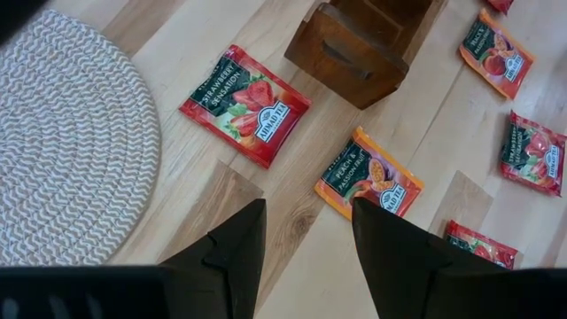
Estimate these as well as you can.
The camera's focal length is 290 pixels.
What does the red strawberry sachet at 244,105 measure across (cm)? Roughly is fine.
About 7 centimeters, judging by the image.
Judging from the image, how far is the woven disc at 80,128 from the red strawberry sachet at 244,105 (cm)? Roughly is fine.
That's roughly 11 centimeters.
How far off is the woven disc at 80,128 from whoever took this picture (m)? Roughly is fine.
Close to 0.18 meters.
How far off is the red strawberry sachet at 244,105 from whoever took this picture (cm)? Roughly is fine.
Roughly 21 centimeters.
